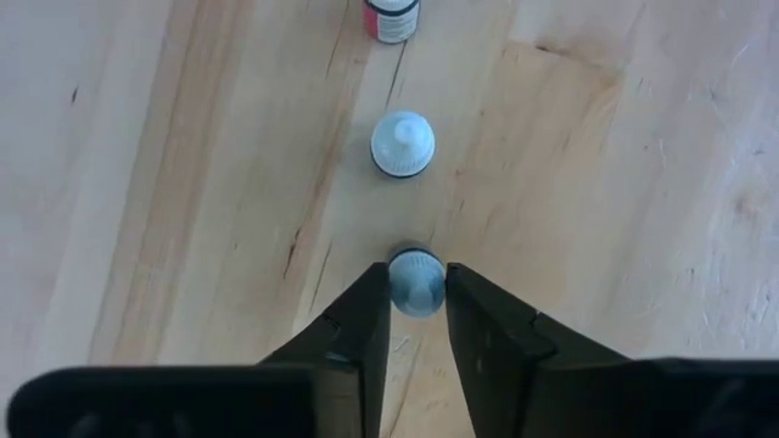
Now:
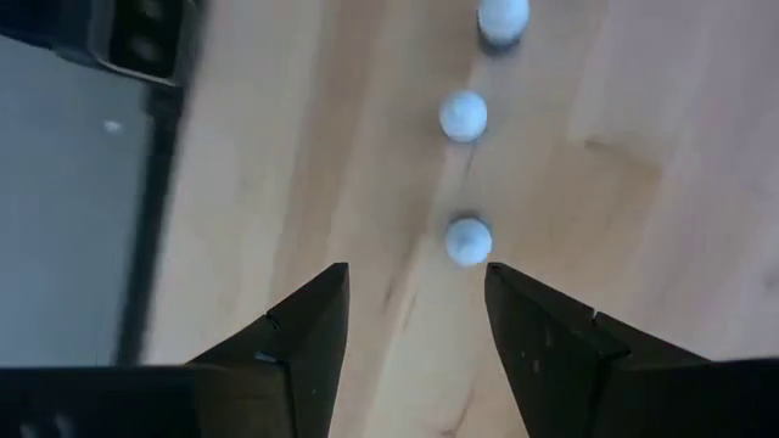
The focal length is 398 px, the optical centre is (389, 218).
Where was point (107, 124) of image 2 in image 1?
out of view
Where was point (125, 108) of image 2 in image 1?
out of view
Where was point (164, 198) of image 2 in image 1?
out of view
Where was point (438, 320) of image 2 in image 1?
hidden
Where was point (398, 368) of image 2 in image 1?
hidden
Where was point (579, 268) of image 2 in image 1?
[537, 199]
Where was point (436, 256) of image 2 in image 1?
[355, 190]
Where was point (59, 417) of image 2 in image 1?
on the gripper
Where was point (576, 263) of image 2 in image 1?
[532, 193]
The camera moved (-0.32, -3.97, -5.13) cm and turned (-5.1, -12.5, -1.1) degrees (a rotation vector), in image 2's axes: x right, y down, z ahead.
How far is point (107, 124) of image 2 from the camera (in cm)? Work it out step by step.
Same point in image 1: out of view, so can't triangulate
Depth by eye ≈ 22.6 cm
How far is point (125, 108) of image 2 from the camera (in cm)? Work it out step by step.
Same point in image 1: out of view, so can't triangulate
Depth by eye ≈ 22.2 cm
